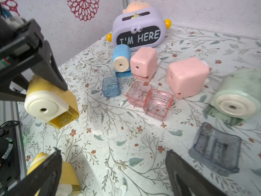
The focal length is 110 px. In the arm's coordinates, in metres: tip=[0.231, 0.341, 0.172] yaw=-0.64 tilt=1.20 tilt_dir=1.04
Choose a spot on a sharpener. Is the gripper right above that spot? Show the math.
Sharpener: at (49, 103)
Where the gripper would land: (136, 181)
Error right in the picture ~ -0.101 m
Error up in the picture ~ 0.073 m
Picture right, in the arm's axes = (cos(yaw), sin(yaw)) = (cos(-0.64), sin(-0.64)) = (0.802, -0.597)
Picture up, in the arm's axes = (-sin(yaw), cos(yaw)) = (0.597, 0.802)
Move = error right * picture right + error up * picture up = -0.101 * (0.802, -0.597) + 0.073 * (0.597, 0.802) = (-0.037, 0.119) m
Goal = tip + move = (0.231, 0.341) + (-0.037, 0.119) = (0.194, 0.460) m
Distance to move = sqrt((-0.037)**2 + 0.119**2) = 0.125 m
Lined up (within 0.02 m)? 0.125 >= 0.02, so no
